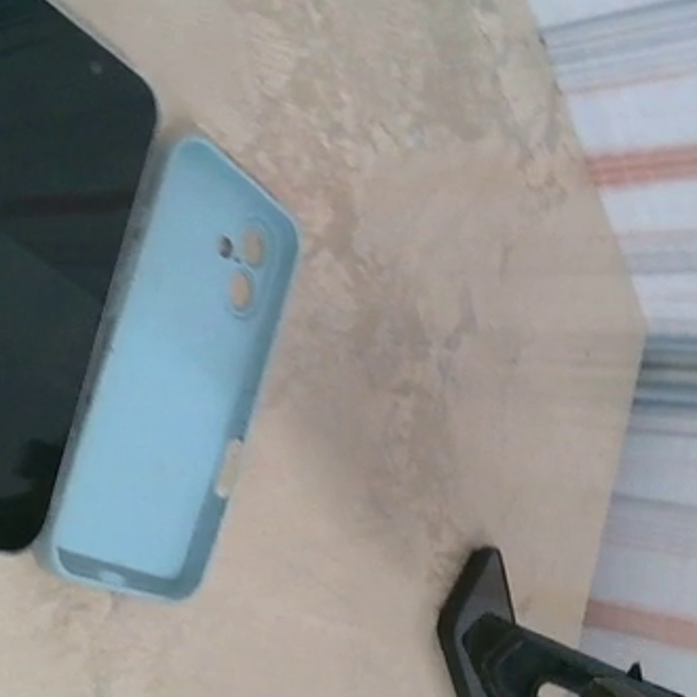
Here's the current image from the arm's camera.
Which way should I slide the crop box to centre the light blue case at pixel column 195, row 309, left or right?
Answer:
Left.
If each half of the frame held a separate inventory, which half's inventory, right or left, would contain the light blue case at pixel column 195, row 309?
Answer:
Left.
